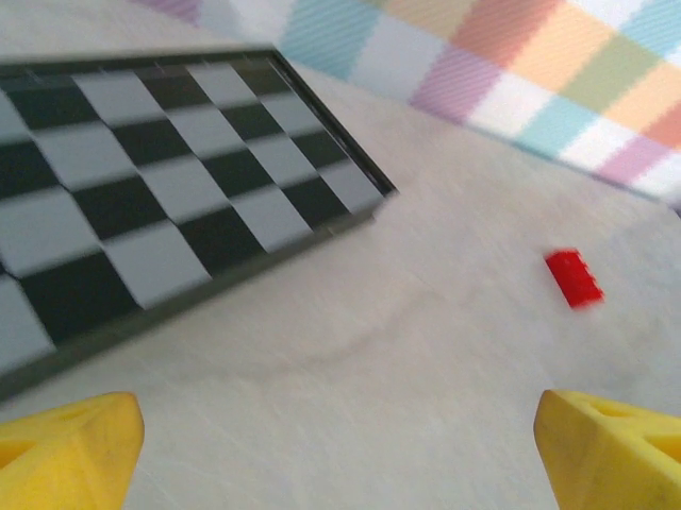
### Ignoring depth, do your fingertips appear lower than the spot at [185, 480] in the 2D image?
no

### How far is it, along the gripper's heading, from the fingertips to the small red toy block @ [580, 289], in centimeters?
around 30.4 cm

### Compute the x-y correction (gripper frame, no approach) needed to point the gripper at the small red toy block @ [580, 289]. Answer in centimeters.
right: 25.6 cm, down: 14.8 cm

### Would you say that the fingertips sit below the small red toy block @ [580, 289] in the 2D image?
yes

